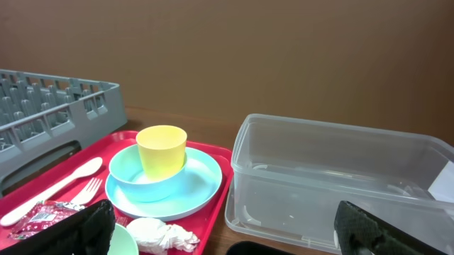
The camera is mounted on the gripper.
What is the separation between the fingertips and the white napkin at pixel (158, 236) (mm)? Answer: About 208 mm.
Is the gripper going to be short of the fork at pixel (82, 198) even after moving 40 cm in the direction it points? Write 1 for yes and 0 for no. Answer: 0
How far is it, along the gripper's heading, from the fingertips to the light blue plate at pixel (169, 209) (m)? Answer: Something like 0.182 m.
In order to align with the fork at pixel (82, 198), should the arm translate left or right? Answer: Easy: left.
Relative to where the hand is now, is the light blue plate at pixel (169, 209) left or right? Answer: Hmm, left.
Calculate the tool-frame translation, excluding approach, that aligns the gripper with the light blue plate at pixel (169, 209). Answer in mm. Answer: Shift 82 mm to the left and 177 mm down.
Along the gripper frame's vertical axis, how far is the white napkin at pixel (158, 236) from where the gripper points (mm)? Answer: The up/down move of the end effector in its own frame that lines it up with the white napkin at pixel (158, 236) is 155 mm down.
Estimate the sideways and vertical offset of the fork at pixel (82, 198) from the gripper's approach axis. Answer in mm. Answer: To center the fork at pixel (82, 198) on the tool axis, the gripper moves 213 mm to the left and 168 mm down.
